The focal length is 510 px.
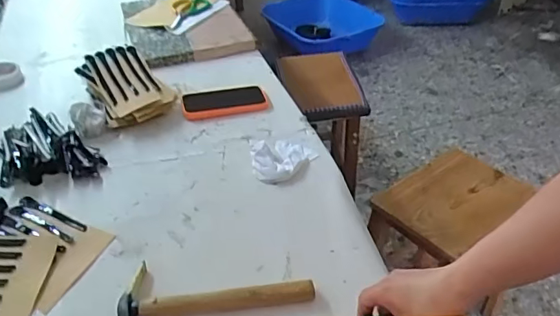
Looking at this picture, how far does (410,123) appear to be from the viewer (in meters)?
2.252

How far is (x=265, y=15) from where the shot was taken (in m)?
2.693

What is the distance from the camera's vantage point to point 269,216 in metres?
0.771

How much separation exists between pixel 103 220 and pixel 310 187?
0.322 metres

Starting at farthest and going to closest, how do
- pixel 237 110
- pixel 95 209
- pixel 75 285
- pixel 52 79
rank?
pixel 52 79
pixel 237 110
pixel 95 209
pixel 75 285

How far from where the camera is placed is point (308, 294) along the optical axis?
0.638m

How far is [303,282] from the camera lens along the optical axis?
637 mm

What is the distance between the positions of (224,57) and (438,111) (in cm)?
144.9

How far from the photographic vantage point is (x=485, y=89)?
2554mm

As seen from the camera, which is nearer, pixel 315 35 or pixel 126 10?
pixel 126 10

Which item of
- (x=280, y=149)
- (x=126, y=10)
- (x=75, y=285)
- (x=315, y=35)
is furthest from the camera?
(x=315, y=35)

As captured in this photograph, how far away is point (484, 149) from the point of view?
2127mm

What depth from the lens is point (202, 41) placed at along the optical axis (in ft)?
3.888

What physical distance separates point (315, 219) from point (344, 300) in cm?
15.1

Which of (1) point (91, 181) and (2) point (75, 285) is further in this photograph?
(1) point (91, 181)

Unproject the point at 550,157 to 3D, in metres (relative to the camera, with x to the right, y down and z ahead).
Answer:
(1.100, -0.001, 2.056)

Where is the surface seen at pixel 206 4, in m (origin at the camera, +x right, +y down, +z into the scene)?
(-0.196, -0.409, 1.347)

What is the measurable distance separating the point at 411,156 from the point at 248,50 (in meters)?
1.102

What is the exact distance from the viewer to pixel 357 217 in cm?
76.3

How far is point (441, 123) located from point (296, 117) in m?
1.456

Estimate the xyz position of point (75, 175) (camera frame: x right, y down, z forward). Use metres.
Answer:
(-0.336, 0.029, 0.830)

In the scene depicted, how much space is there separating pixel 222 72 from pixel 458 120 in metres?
1.506

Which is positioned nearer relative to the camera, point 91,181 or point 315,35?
point 91,181
